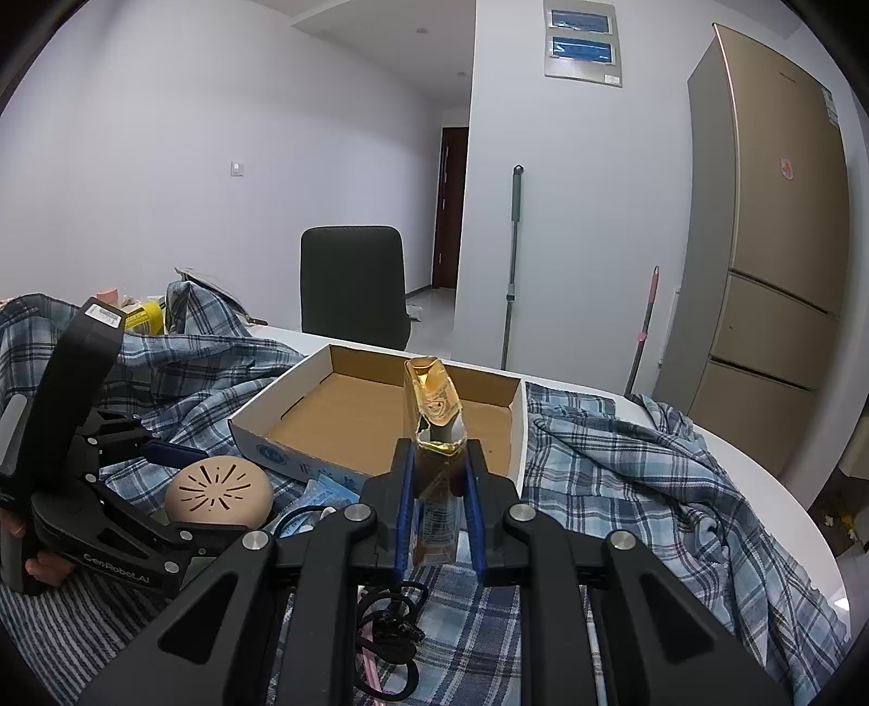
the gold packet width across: 16 millimetres
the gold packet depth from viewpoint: 112 millimetres
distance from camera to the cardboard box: 337 millimetres
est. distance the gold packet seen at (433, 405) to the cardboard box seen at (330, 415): 252 millimetres
